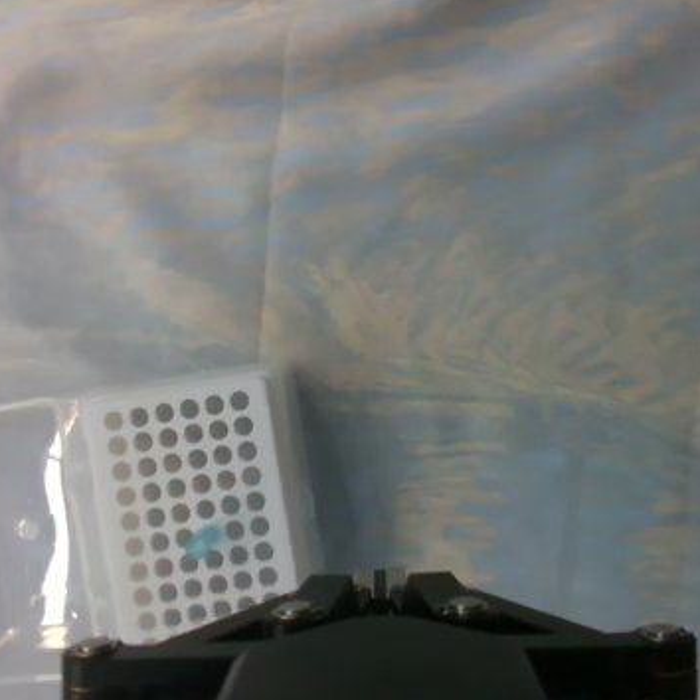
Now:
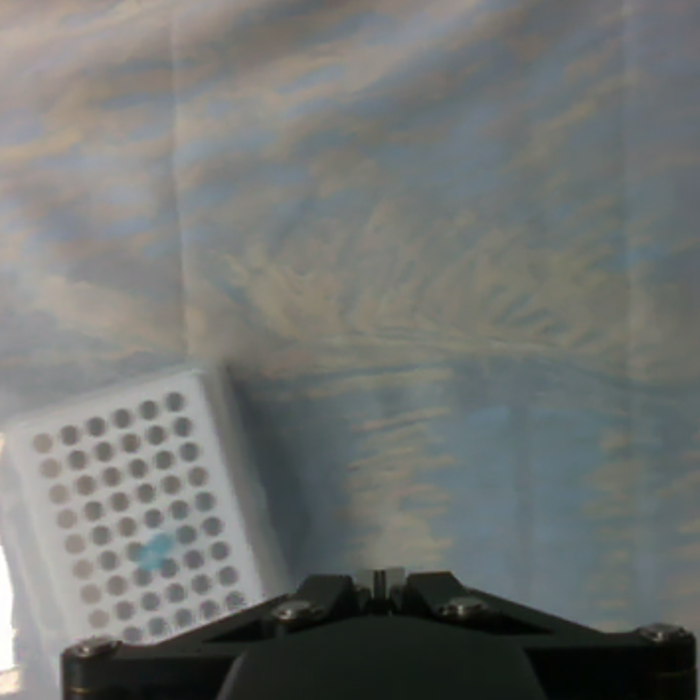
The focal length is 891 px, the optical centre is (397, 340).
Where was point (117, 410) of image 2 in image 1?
[186, 400]
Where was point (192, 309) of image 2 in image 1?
[271, 310]
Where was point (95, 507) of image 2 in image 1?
[154, 489]
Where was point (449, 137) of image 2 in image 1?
[545, 177]
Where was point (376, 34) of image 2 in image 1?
[488, 67]
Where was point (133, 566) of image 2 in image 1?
[181, 552]
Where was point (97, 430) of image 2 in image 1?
[165, 416]
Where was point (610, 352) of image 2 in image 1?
[674, 414]
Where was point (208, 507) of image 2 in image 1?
[258, 506]
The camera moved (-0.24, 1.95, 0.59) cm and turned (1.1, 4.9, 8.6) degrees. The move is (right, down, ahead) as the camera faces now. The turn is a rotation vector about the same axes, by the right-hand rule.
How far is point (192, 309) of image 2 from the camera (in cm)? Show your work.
Same point in image 1: (271, 310)
Lens distortion: small
With the camera's turn undone = (271, 310) rotated by (-1.1, -4.9, -8.6) degrees = (191, 352)
Parallax in y = 352 - 309 = 43 px
Pixels from centre = 352 - 340 = 12 px
Depth = (focal length × move down - pixels from centre × move ahead) / parallax = (891 × 1.95 - 12 × 0.59) / 43 = (1737.45 - 7.08) / 43 = 1730.37 / 43 = 40.2 cm
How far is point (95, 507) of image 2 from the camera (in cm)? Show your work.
Same point in image 1: (154, 489)
Lens distortion: small
With the camera's turn undone = (154, 489) rotated by (-1.1, -4.9, -8.6) degrees = (97, 552)
Parallax in y = 552 - 507 = 45 px
Pixels from centre = 552 - 340 = 212 px
Depth = (focal length × move down - pixels from centre × move ahead) / parallax = (891 × 1.95 - 212 × 0.59) / 45 = (1737.45 - 125.08) / 45 = 1612.37 / 45 = 35.8 cm
